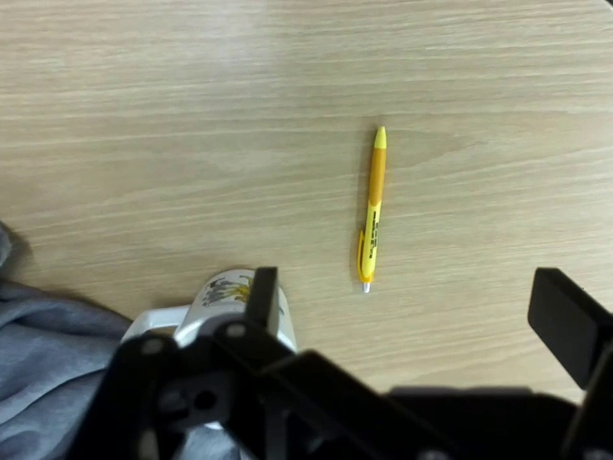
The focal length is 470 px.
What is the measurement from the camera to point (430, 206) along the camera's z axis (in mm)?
374

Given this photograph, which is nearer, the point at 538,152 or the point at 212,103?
the point at 212,103

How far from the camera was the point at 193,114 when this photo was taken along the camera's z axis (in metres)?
0.34

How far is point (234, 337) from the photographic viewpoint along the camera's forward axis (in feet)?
0.37

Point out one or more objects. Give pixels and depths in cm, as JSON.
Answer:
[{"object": "mug", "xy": [228, 288], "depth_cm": 34.0}, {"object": "yellow pen", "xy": [375, 207], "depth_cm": 36.0}]

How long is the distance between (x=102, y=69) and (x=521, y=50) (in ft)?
0.96

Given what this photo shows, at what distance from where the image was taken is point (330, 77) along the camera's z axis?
33.2 centimetres

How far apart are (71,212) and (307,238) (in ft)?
0.59

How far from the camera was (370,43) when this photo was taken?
32.5cm

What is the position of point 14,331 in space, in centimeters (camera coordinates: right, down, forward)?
(-21.1, 7.3, 34.4)

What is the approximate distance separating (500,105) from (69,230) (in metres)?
0.34

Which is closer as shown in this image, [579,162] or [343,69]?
[343,69]

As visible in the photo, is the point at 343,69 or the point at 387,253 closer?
the point at 343,69

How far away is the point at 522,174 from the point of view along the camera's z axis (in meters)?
0.37

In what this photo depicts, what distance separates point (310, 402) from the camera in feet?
0.28

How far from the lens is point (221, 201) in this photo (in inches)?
14.28

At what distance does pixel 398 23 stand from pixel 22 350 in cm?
35.1

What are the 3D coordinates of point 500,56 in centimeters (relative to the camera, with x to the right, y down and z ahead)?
(13.8, -12.4, 33.3)
